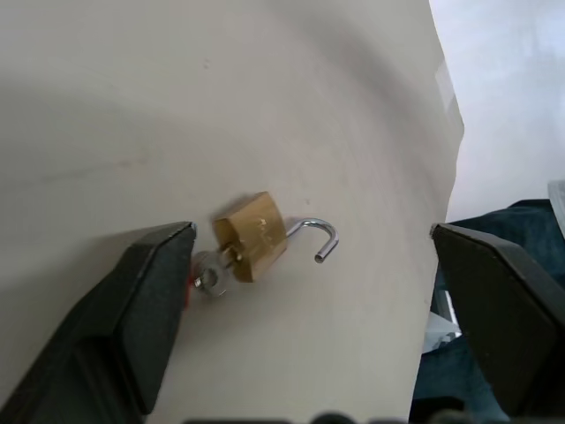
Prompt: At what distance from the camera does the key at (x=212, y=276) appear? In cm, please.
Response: 10cm

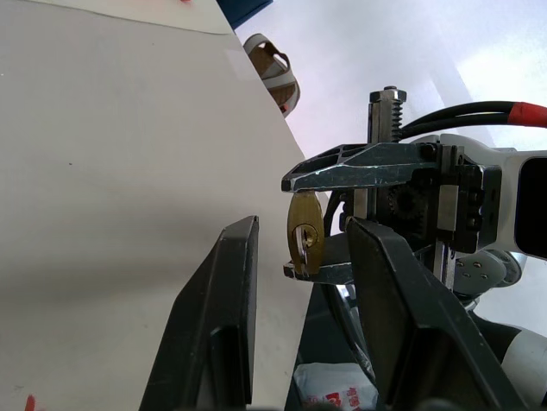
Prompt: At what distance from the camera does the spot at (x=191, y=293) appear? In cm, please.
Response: 7cm

